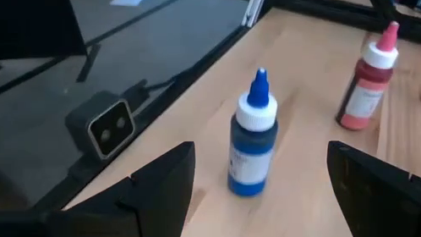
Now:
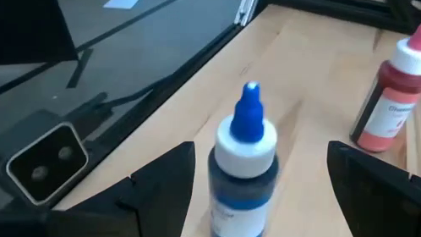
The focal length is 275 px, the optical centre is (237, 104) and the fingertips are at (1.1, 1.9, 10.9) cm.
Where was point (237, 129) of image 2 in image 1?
[252, 98]
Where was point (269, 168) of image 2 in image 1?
[271, 127]
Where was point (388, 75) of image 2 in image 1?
[362, 69]
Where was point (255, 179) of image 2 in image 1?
[262, 134]
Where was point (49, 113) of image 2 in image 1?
[109, 94]
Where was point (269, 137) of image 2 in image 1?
[272, 105]
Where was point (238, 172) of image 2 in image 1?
[251, 126]
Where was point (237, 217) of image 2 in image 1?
[249, 162]
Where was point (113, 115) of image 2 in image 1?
[149, 98]
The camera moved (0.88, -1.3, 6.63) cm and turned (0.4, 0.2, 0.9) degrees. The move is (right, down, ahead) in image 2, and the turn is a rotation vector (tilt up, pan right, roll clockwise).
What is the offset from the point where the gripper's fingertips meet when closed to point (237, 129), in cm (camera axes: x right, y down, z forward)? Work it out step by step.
In image 1: (252, 98)
Lens distortion: small
Without the rotation = (252, 98) rotated by (-0.4, -0.2, -0.9) degrees = (251, 100)
Parallax in y = 100 - 129 = -29 px
Pixels from centre = 100 - 104 = -4 px
Depth = (focal length × move down - pixels from centre × move ahead) / parallax = (275 × (-1.3) - (-4) × 6.63) / (-29) = (-357.5 - (-26.52)) / (-29) = -330.98 / (-29) = 11.4 cm
Right of the camera = (x - centre x) × depth / focal length = (237 - 237) × 11.4 / 275 = 0.0 cm
Down from the camera = (y - centre y) × depth / focal length = (129 - 104) × 11.4 / 275 = 1.0 cm
Offset = (right, down, depth) - fingertips = (0.0, 1.0, 11.4) - (1.1, 1.9, 10.9) = (-1.1, -0.9, 0.5) cm
Would the fingertips close on that exact spot? maybe
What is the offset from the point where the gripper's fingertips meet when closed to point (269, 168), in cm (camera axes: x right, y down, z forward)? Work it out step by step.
In image 1: (271, 127)
Lens distortion: small
Without the rotation = (271, 127) rotated by (-0.4, -0.2, -0.9) degrees = (270, 128)
Parallax in y = 128 - 168 = -40 px
Pixels from centre = 128 - 104 = 24 px
Depth = (focal length × move down - pixels from centre × move ahead) / parallax = (275 × (-1.3) - 24 × 6.63) / (-40) = (-357.5 - 159.12) / (-40) = -516.62 / (-40) = 12.9 cm
Right of the camera = (x - centre x) × depth / focal length = (269 - 237) × 12.9 / 275 = 1.5 cm
Down from the camera = (y - centre y) × depth / focal length = (168 - 104) × 12.9 / 275 = 3.0 cm
Offset = (right, down, depth) - fingertips = (1.5, 3.0, 12.9) - (1.1, 1.9, 10.9) = (0.4, 1.1, 2.0) cm
Would the fingertips close on that exact spot? maybe
